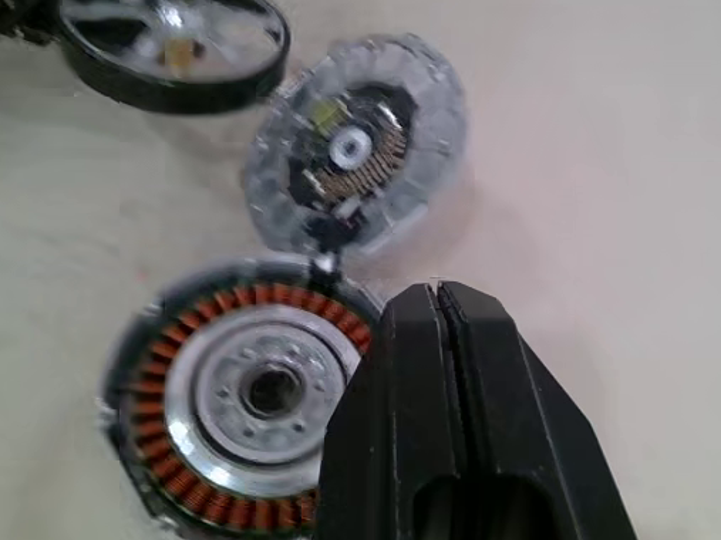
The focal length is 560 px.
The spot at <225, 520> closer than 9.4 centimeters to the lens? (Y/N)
N.

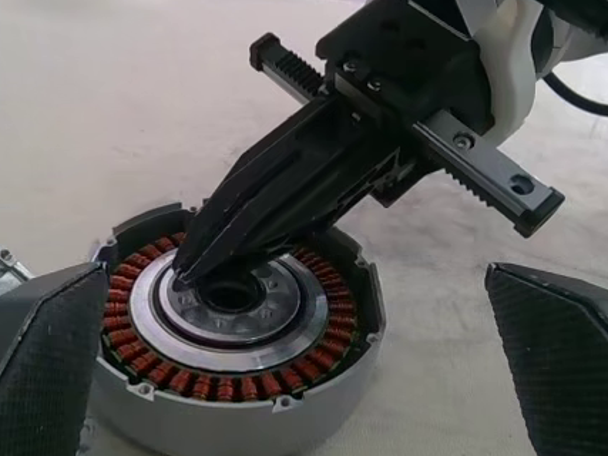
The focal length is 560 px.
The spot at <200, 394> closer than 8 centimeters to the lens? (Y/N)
N.

